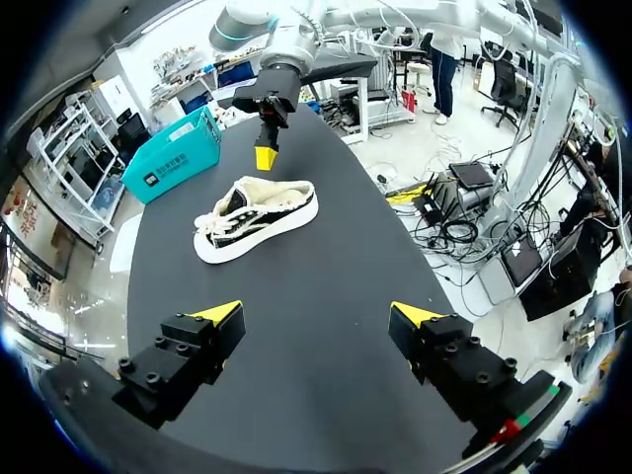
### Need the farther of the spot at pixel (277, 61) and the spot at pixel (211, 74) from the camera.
the spot at pixel (211, 74)

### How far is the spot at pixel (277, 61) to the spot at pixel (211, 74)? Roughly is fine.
Roughly 4.1 m in a straight line.

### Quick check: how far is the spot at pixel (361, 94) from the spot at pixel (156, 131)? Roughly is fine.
Somewhere around 3.6 m.

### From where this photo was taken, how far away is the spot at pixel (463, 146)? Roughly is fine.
Depth: 1.5 m.

